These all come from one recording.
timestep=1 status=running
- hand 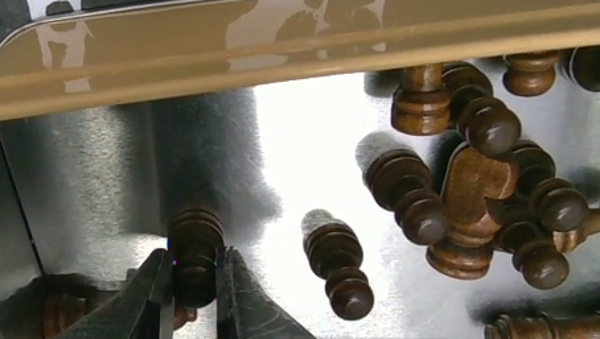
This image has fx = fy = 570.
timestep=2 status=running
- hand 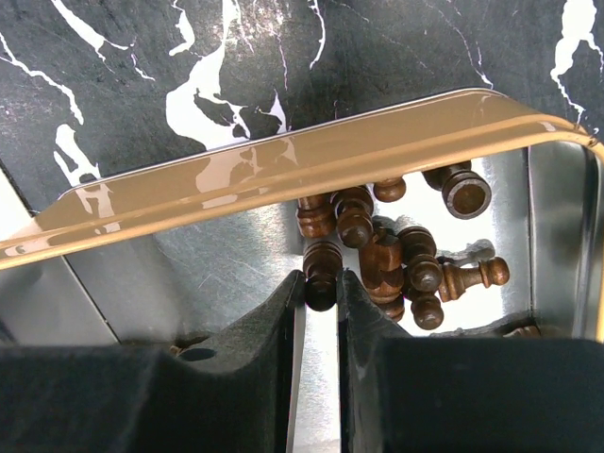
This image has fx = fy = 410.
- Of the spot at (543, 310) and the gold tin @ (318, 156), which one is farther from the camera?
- the spot at (543, 310)
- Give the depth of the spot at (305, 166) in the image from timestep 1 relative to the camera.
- 15.6 centimetres
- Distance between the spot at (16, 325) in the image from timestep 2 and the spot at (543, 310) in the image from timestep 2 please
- 19.5 centimetres
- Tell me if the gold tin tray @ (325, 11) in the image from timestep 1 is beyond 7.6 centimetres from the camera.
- yes
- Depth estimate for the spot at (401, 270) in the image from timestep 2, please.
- 15.3 centimetres
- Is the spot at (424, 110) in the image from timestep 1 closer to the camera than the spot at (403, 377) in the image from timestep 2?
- no
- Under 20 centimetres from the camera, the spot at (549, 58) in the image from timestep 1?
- yes
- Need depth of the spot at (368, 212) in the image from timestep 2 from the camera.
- 14.2 centimetres
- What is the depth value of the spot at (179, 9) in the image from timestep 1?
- 12.9 centimetres
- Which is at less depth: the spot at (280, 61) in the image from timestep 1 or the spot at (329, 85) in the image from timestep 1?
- the spot at (280, 61) in the image from timestep 1
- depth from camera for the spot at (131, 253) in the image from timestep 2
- 16.9 centimetres
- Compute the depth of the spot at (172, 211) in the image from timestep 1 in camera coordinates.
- 15.5 centimetres
